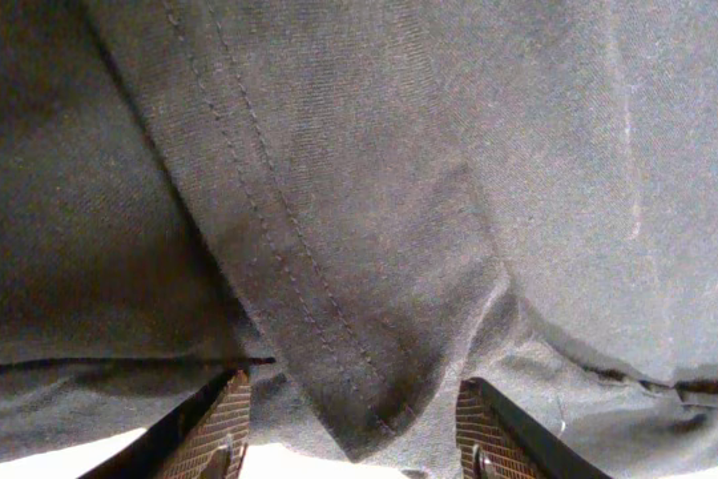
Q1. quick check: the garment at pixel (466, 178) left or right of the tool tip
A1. right

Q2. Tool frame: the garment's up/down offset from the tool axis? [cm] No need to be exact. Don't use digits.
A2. three centimetres up

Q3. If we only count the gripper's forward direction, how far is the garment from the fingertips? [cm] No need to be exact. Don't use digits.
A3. five centimetres

